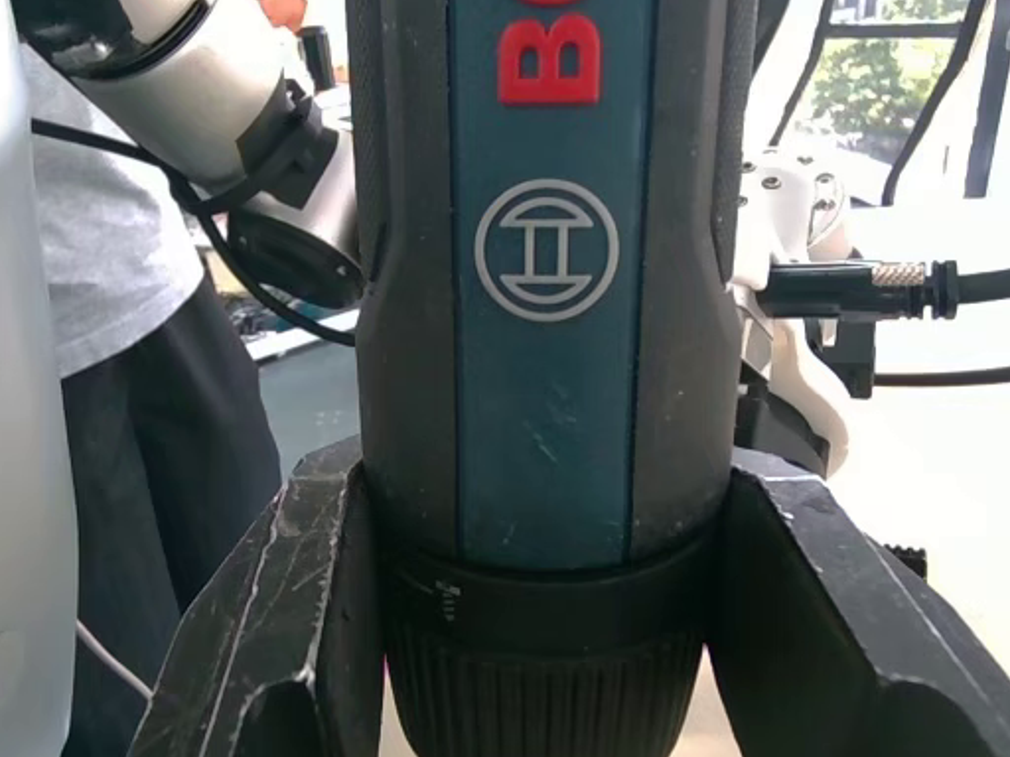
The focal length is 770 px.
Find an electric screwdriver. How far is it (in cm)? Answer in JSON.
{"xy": [553, 54], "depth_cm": 6.0}
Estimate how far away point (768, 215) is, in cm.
20.9
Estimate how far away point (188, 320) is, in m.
0.653
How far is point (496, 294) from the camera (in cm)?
6.4
